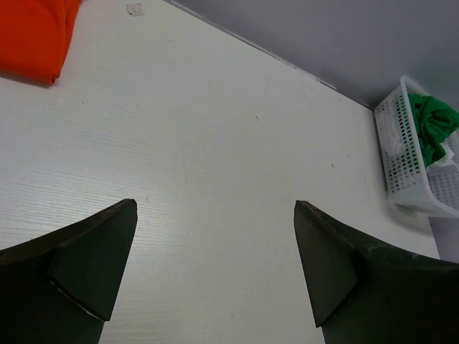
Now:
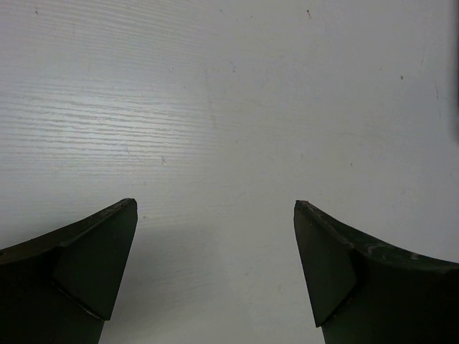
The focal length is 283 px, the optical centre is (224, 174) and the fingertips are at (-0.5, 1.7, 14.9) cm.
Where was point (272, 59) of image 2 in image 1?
[230, 142]
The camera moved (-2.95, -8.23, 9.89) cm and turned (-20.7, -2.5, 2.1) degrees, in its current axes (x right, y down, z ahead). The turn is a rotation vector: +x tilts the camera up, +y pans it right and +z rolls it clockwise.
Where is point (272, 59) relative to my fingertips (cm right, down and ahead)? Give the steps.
In image 1: (230, 142)
Lens distortion: small
With the camera's turn undone = (230, 142) rotated by (20.7, 2.5, -2.1) degrees = (241, 28)
Shift in x = 241 - 272 = -31 px
Pixels from centre = 241 - 224 = 17 px
Depth = (focal length · move right - pixels from centre · move ahead) / shift = (283 · (-2.95) - 17 · 9.89) / (-31) = (-834.85 - 168.13) / (-31) = -1002.98 / (-31) = 32.4 cm
Right of the camera ≈ 5.6 cm
Down from the camera ≈ -13.3 cm
From the fingertips = (right, down, depth) - fingertips = (5.6, -13.3, 32.4) - (-0.5, 1.7, 14.9) = (6.1, -15.0, 17.5) cm
If I closed now, would that point be between the fingertips? no
